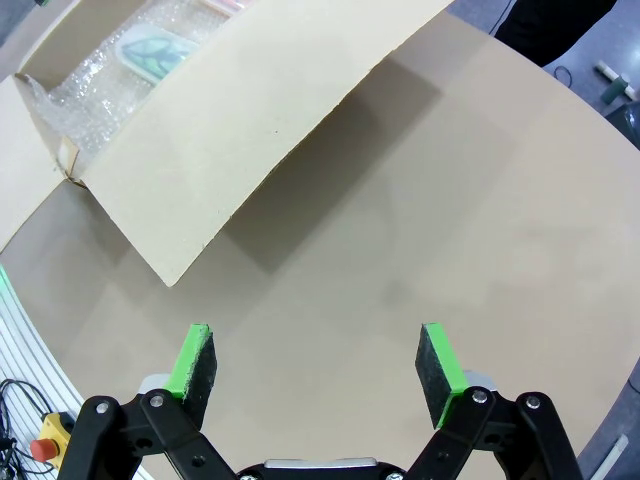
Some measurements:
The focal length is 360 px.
Measured from the camera, the green case near [153, 50] is 37 centimeters away.
The point at [325, 309] lies at roughly 30 centimeters from the camera.
In camera coordinates, the point at [106, 361] has a depth of 32 centimeters.
In this photo, of the point at [438, 280] and the point at [591, 84], the more distant one is the point at [591, 84].
As the crow flies, the point at [325, 309] to the green case near [153, 50] is 37 centimeters.
